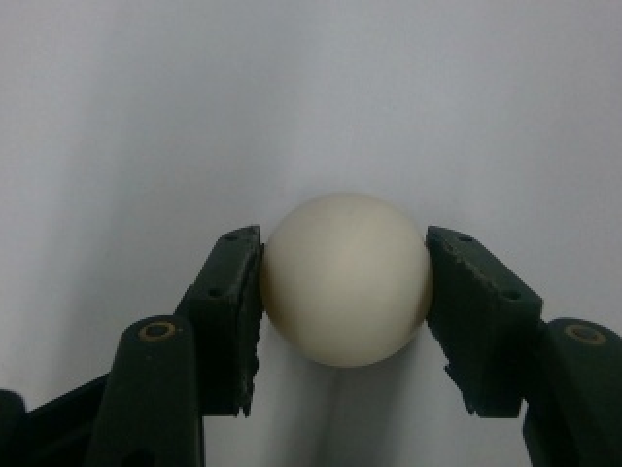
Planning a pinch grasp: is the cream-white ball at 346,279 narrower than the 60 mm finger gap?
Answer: yes
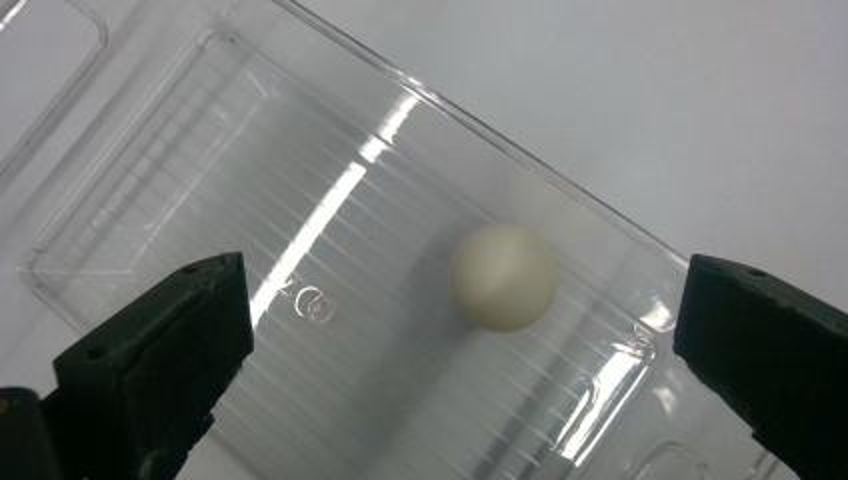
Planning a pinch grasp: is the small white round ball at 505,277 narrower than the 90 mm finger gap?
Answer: yes
